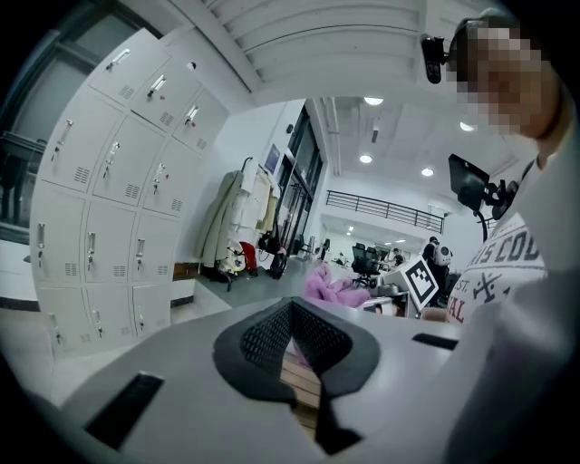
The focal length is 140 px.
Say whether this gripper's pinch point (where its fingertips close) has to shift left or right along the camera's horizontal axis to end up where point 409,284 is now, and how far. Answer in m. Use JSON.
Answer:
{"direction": "right", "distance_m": 0.150}

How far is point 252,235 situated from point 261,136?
1652mm

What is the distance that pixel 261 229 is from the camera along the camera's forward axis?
69.86 inches

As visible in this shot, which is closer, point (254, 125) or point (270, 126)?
point (254, 125)

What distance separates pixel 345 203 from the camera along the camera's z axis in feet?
22.682

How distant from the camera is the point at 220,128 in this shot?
850 mm

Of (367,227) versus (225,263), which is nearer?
(225,263)

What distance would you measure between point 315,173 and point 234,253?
560.1 cm

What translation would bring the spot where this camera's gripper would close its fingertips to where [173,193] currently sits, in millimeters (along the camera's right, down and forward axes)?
(-762, -294, 588)

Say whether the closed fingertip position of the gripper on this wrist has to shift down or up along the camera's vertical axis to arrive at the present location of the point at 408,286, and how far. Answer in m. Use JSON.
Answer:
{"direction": "down", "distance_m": 0.021}

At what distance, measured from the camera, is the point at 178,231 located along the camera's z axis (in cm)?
78.4

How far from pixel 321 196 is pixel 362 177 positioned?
2.819 metres

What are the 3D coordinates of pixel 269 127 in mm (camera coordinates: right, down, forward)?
(-380, -1779, 2002)

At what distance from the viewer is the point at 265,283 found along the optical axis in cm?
199.2

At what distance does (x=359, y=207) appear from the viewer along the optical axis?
6713 mm

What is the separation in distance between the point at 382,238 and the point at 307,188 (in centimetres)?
552.1

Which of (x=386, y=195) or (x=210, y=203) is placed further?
(x=386, y=195)

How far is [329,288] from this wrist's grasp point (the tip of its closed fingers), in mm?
60

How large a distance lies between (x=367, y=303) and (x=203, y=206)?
167.2cm

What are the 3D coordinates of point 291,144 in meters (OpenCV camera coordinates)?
(-0.014, -2.536, 3.618)

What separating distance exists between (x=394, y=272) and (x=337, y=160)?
7.514m

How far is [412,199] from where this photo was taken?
19.351 feet

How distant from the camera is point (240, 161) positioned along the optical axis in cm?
169.0

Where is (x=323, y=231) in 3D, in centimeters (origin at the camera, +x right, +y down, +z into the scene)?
(179.0, 2.8, 771.9)

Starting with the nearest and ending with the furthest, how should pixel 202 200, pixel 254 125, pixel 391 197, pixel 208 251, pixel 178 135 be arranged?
pixel 178 135 < pixel 208 251 < pixel 202 200 < pixel 254 125 < pixel 391 197

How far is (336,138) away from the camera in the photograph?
4904mm

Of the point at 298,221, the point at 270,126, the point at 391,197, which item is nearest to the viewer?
the point at 270,126
